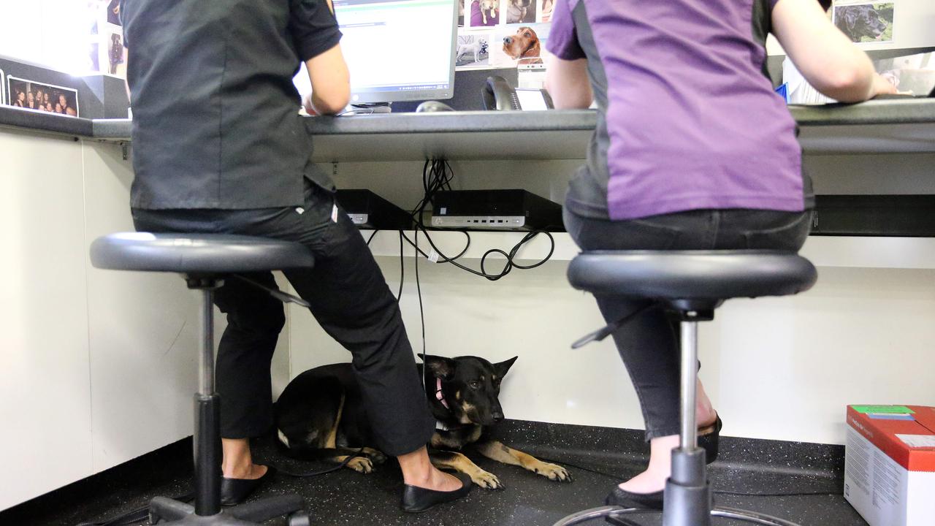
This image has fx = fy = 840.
In this image, which is closer: the black slip-on shoe located at (433,496) or the stool seat cushion located at (692,275)?

The stool seat cushion.

What depth does the camera see the photo of people located at (42,96) at? No need to be exact.

Approximately 189 cm.

What's the range from the camera to the spot at pixel (66,177)? No need to be exact.

Approximately 182 cm.

How far back from the lens is the spot at pixel (437,50)? No need to be exact.

Approximately 231 cm.

Need depth of the spot at pixel (444,53) from the camera. No need to be exact.

Approximately 230 cm.

